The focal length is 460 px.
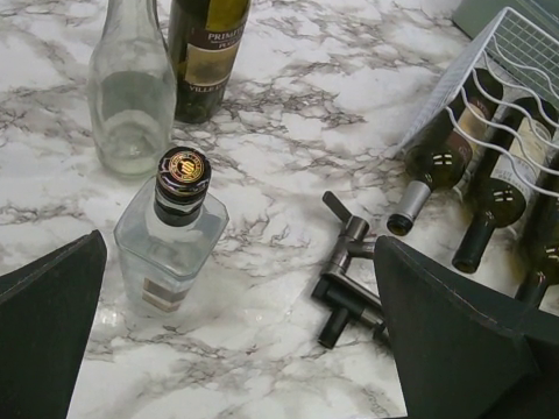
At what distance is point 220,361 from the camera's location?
1.566 feet

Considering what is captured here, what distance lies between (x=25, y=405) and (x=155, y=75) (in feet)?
1.07

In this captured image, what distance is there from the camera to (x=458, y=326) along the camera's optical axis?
9.1 cm

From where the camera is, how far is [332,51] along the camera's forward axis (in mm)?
682

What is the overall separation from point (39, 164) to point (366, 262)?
0.40 metres

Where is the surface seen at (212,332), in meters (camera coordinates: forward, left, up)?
(0.485, 0.071, -0.129)

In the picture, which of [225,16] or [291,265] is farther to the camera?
[291,265]

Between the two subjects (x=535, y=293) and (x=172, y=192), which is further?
(x=535, y=293)

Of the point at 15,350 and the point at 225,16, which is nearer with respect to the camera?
the point at 15,350

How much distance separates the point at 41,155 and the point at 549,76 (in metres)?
0.66

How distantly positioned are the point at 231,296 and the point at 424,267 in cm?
40.9

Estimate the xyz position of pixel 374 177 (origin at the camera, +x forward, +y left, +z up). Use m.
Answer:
(0.618, -0.127, 0.044)

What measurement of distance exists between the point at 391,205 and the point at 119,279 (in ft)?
1.15

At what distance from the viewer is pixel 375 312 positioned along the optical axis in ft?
1.69

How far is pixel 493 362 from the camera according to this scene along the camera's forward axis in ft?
0.26

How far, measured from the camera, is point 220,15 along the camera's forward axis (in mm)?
410

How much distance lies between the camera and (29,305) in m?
0.10

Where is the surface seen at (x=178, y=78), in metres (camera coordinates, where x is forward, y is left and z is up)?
(0.489, 0.110, 0.144)

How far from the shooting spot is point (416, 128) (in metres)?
0.60

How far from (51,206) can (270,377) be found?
29.8 cm

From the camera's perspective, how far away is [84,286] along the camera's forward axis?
0.13 m

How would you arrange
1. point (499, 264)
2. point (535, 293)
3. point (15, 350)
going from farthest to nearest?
1. point (499, 264)
2. point (535, 293)
3. point (15, 350)

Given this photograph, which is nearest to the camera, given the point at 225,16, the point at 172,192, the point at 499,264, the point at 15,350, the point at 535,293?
the point at 15,350
